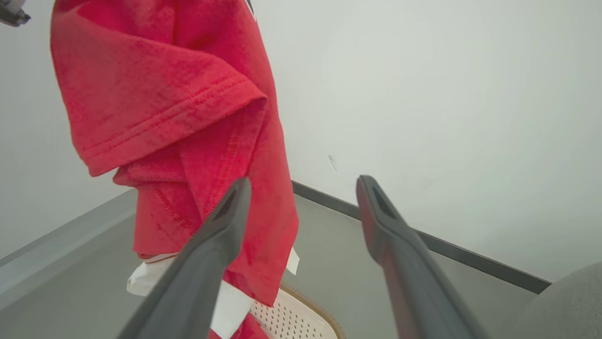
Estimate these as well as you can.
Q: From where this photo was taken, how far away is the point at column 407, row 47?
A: The range from the camera to the point at column 407, row 47 is 57.1 cm.
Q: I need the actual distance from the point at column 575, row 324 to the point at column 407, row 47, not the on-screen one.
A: The distance separating the point at column 575, row 324 and the point at column 407, row 47 is roughly 51.9 cm.
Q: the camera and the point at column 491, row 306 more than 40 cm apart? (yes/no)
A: yes
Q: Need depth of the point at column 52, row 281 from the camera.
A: The point at column 52, row 281 lies at roughly 58.5 cm from the camera.
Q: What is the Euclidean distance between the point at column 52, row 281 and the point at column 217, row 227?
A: A string stretched from the point at column 52, row 281 to the point at column 217, row 227 would measure 79.3 cm.
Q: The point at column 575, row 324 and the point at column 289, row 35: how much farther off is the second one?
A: Seen from the camera, the point at column 289, row 35 lies further off than the point at column 575, row 324 by about 39.9 cm.
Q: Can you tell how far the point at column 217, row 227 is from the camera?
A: Measured from the camera, the point at column 217, row 227 is 8.4 cm away.
